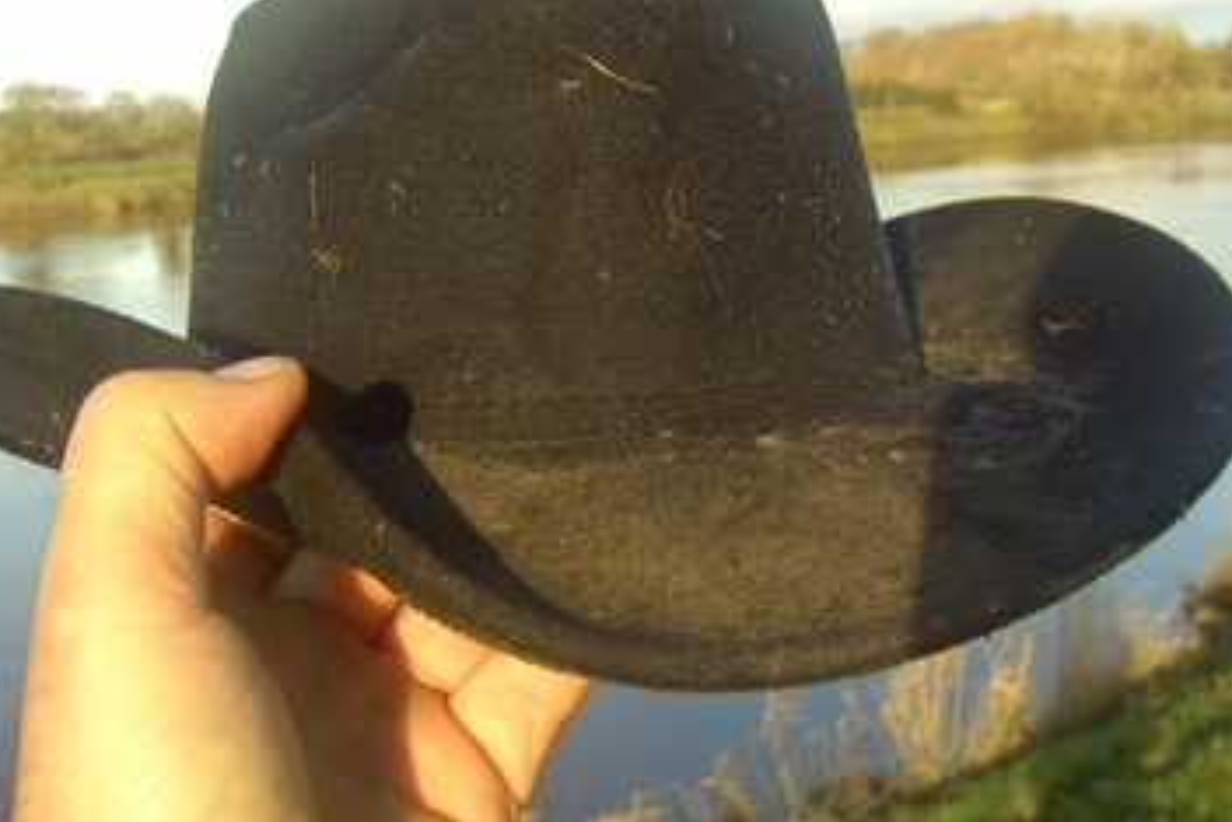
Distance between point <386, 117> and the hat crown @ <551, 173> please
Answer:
Straight line: 4.5 centimetres.
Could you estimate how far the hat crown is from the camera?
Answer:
Roughly 52.9 centimetres.
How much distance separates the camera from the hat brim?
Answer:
About 52.0 centimetres from the camera.
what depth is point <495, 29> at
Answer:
Approximately 53.5 centimetres.
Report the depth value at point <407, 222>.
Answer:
52.8 centimetres, roughly.
